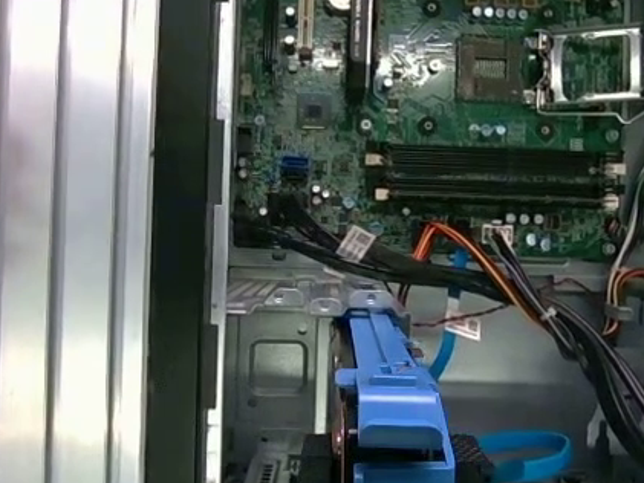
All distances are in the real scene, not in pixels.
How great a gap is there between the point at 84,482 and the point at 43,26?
0.299m

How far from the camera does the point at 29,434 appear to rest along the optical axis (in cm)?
40.2

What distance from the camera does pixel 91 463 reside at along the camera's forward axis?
0.403m

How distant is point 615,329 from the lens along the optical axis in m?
0.352

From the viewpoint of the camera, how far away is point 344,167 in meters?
0.379

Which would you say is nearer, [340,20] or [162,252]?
[162,252]

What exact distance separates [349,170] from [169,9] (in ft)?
0.584

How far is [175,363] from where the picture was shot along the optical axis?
0.225 meters

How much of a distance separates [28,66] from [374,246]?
0.264 metres

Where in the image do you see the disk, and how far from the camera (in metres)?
(396, 390), 0.134 metres

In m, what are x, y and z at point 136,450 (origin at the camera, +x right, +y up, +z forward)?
(-0.121, -0.136, 0.403)

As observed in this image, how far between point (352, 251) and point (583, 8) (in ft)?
0.742

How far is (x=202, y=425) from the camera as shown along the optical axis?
23.0cm

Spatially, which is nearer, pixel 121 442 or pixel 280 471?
pixel 280 471

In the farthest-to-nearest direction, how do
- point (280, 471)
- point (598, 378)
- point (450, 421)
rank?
1. point (450, 421)
2. point (280, 471)
3. point (598, 378)

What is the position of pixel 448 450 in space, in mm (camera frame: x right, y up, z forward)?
(27, -44, 126)

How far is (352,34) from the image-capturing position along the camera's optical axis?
0.310m

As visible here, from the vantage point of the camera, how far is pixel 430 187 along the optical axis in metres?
0.369
